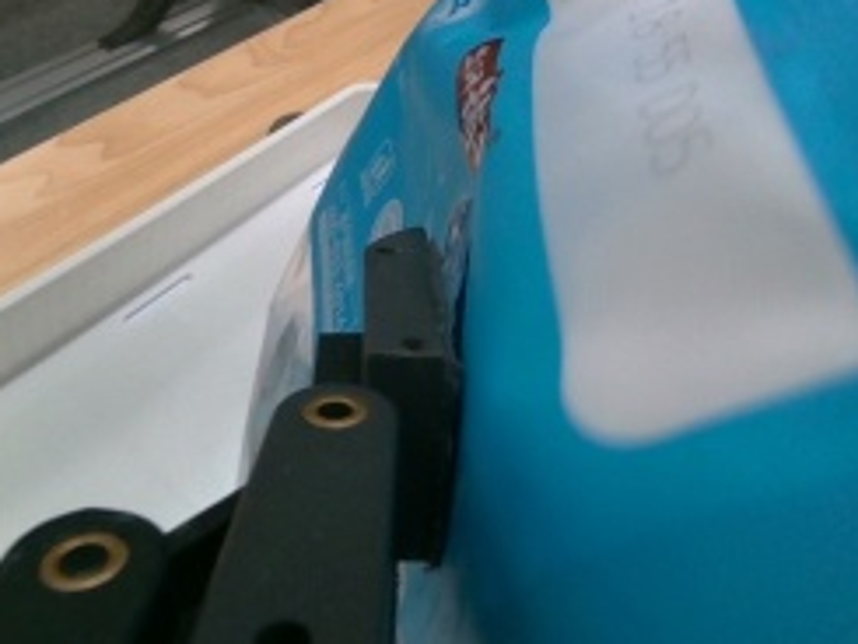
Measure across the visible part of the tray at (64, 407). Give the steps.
True size: about 8.6 cm
Opposite edges: (2, 297), (142, 511)
Size in pixels = sqrt((142 - 2)^2 + (511 - 297)^2) = 256 px
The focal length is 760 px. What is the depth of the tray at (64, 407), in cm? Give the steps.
Depth = focal length * true size / size in pixels = 760 * 8.6 / 256 = 25.5 cm
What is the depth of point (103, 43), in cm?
140.1
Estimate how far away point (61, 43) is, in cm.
139.9
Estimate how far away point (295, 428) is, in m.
0.07
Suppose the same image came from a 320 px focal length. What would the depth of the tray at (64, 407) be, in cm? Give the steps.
Depth = focal length * true size / size in pixels = 320 * 8.6 / 256 = 10.8 cm
